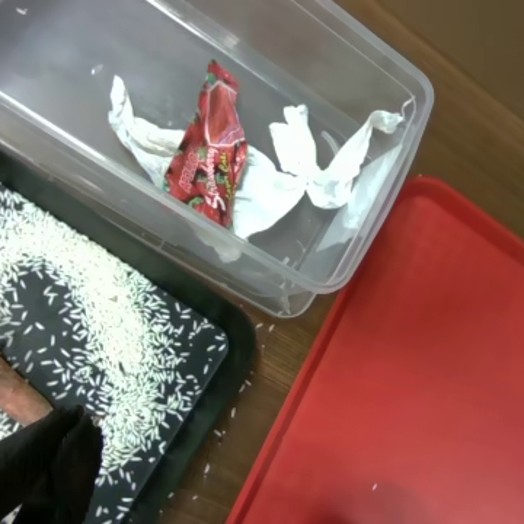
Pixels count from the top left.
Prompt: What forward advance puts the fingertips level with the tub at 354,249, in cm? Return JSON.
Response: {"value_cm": 19}

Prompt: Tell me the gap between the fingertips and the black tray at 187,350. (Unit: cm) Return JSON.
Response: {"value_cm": 25}

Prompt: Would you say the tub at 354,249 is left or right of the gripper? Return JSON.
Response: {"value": "right"}

